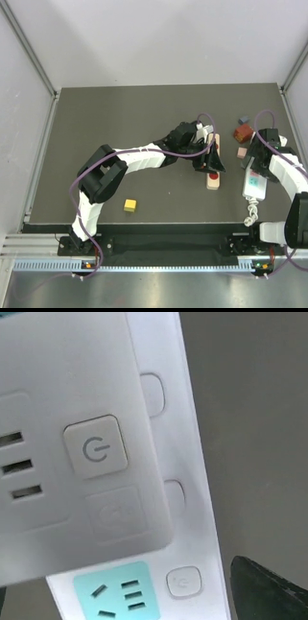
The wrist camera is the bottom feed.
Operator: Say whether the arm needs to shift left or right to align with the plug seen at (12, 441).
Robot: Easy: left.
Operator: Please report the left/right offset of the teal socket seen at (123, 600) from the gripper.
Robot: 0.2 cm right or so.
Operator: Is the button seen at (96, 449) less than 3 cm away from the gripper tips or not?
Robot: no
